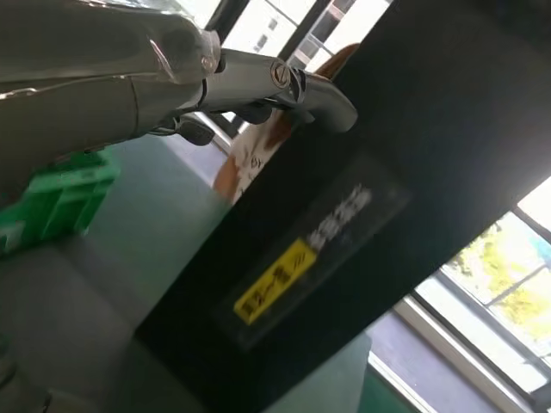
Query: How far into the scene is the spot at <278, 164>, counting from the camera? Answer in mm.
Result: 270 millimetres
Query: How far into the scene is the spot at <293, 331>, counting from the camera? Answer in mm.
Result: 301 millimetres
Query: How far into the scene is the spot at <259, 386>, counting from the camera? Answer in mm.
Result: 327 millimetres
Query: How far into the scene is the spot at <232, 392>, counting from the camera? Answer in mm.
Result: 338 millimetres
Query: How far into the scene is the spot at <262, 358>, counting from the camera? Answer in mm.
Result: 318 millimetres
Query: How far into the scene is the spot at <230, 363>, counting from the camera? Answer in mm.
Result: 331 millimetres
